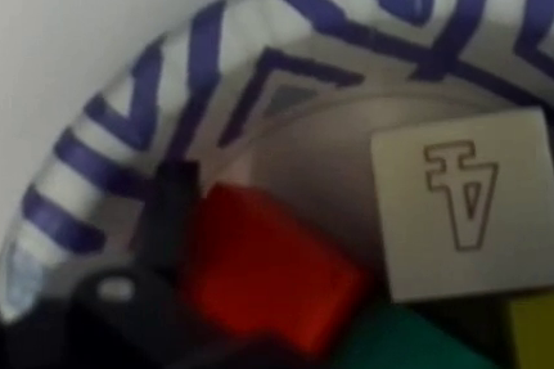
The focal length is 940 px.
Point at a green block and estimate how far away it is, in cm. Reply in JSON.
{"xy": [402, 361], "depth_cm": 17.7}
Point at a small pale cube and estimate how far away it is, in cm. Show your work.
Position in the image: (471, 220)
Endpoints: (457, 119), (482, 294)
Size in pixels = √((482 - 457)² + (294 - 119)²) = 177 px
Physical size ≈ 3.2 cm
Distance from the camera = focal length · physical size / size in pixels = 940 · 3.2 / 177 = 17.0 cm
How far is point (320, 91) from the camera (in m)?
0.195
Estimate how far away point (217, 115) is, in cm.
17.9
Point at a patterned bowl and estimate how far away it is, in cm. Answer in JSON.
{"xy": [426, 34], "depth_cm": 17.2}
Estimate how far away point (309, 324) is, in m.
0.174
